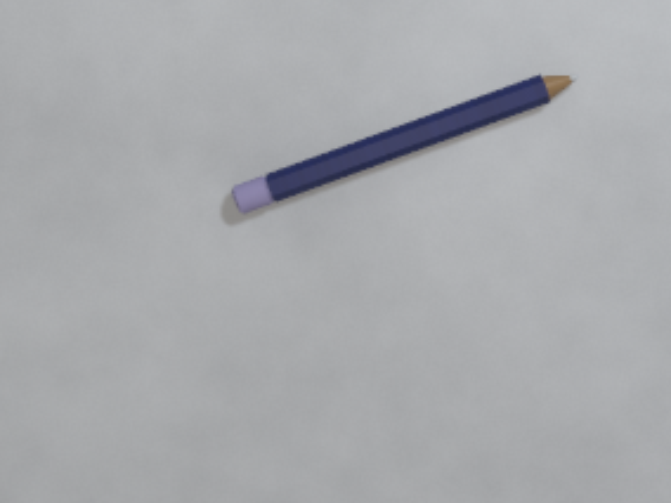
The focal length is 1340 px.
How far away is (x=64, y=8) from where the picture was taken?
0.41 meters

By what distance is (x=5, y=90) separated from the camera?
16.32 inches

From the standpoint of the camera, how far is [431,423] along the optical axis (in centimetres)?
42.0

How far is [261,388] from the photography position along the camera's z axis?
42.1 cm

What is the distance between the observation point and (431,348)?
0.42 meters

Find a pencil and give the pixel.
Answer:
(398, 142)

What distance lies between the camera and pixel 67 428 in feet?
1.40
